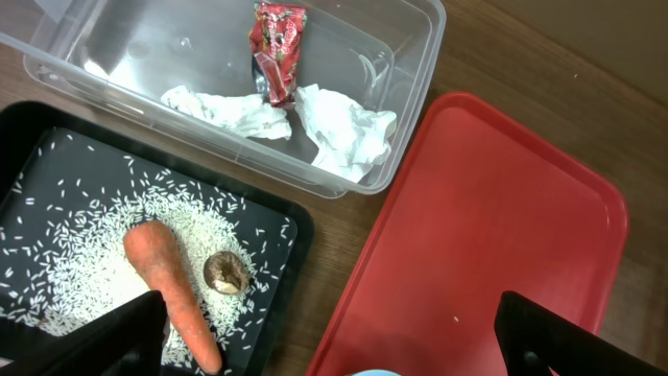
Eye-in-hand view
The left/right gap between the gripper fingers and the black tray near x=36, y=125 measures 0.261 m left.
The left/right gap between the gripper fingers and the carrot near x=151, y=249 measures 0.150 m left.
Seen from the camera, the black tray near x=36, y=125 lies at a depth of 0.293 m.
